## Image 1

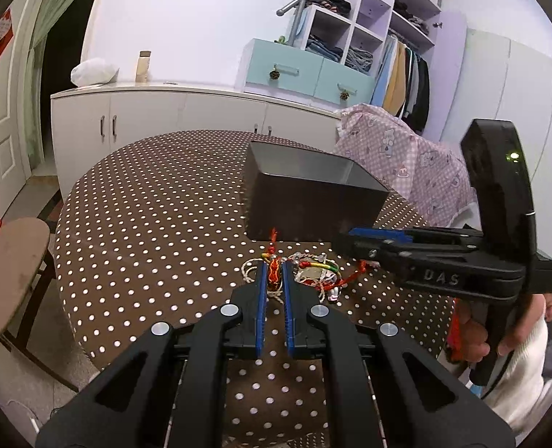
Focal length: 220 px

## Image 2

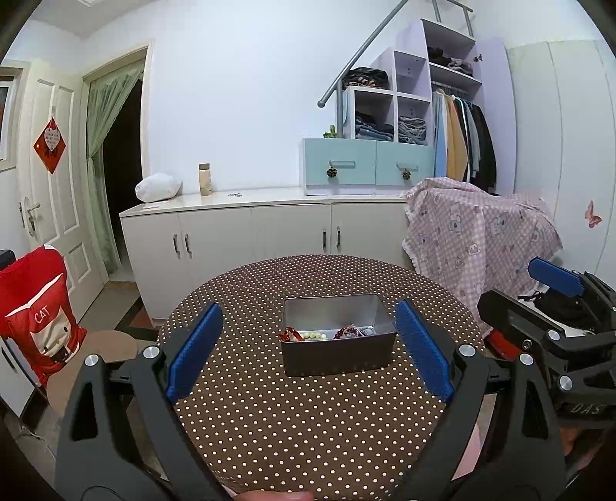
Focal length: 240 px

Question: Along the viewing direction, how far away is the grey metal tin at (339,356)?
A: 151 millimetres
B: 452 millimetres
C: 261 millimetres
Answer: C

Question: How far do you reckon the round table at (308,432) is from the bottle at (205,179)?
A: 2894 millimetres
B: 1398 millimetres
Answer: B

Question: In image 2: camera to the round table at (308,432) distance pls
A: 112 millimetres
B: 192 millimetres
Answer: B

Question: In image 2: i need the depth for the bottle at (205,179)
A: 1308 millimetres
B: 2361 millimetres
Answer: A

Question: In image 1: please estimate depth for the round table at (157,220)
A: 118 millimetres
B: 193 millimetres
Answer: B

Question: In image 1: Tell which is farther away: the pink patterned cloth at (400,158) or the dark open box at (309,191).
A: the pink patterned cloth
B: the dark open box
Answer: A

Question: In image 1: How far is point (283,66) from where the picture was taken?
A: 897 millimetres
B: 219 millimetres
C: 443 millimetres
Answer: A

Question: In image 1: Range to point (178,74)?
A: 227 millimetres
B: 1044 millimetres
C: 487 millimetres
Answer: B

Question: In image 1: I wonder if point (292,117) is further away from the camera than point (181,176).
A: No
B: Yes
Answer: B

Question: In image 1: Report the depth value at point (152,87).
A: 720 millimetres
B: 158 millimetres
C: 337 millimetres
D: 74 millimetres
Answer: A

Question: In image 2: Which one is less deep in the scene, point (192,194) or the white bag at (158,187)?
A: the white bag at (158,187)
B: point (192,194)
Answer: A

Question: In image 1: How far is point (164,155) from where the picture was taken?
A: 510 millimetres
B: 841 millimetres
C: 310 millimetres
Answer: C

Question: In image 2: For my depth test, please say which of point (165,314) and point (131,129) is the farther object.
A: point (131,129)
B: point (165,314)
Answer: A

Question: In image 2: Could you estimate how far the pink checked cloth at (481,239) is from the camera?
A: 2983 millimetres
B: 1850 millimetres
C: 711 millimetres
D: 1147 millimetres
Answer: C

